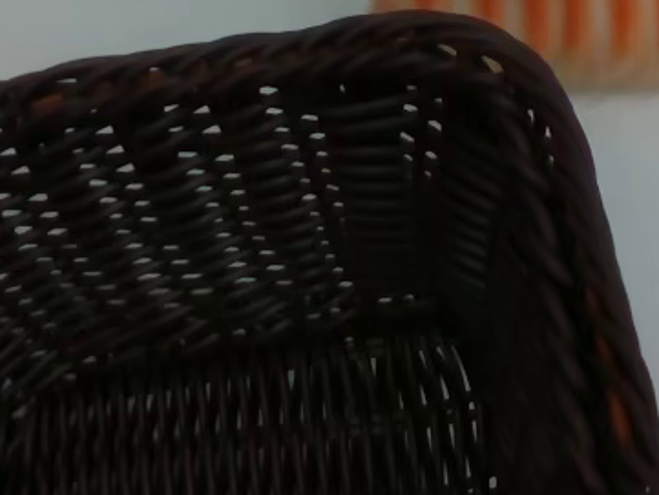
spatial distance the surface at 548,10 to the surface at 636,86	5.0 cm.
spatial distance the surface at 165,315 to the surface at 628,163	17.3 cm.
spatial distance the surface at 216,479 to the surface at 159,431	2.4 cm.
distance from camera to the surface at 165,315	34.4 cm.
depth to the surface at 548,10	38.8 cm.
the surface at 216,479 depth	32.7 cm.
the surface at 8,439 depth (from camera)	34.0 cm.
